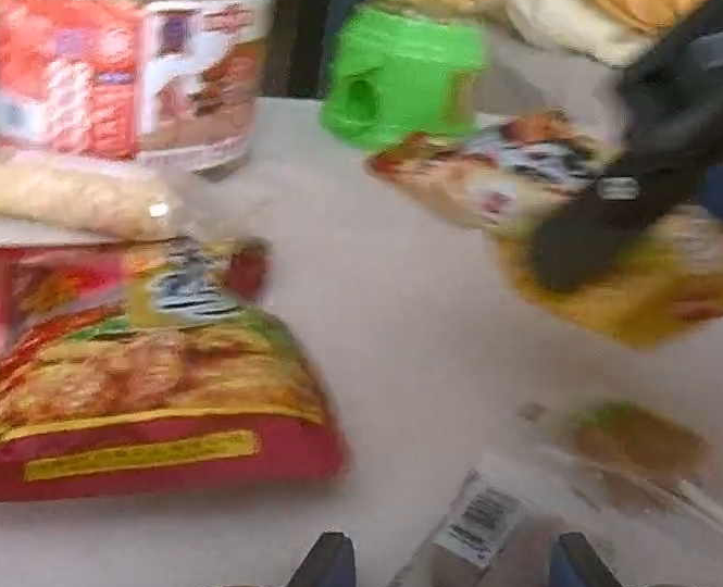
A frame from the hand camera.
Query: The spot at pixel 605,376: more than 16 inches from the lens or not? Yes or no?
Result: no
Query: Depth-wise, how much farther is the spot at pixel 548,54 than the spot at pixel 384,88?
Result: 28.1 inches
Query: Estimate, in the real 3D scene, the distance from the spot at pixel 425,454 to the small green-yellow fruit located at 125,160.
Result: small green-yellow fruit not found
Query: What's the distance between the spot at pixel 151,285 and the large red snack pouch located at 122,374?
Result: 1.5 inches
